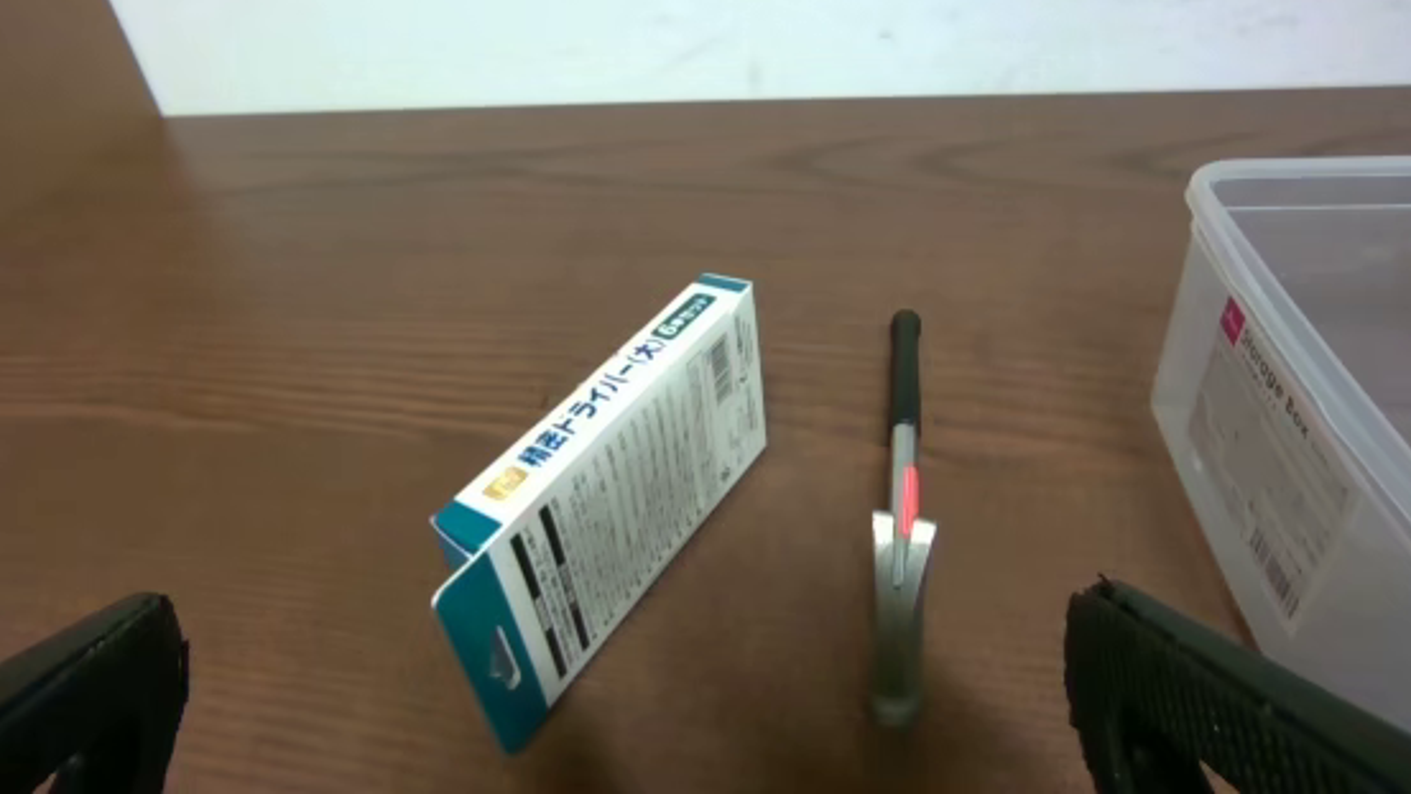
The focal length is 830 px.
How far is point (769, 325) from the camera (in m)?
0.393
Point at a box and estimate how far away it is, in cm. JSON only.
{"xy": [611, 501], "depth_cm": 24.6}
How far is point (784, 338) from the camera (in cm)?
38.5
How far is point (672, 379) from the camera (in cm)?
25.7
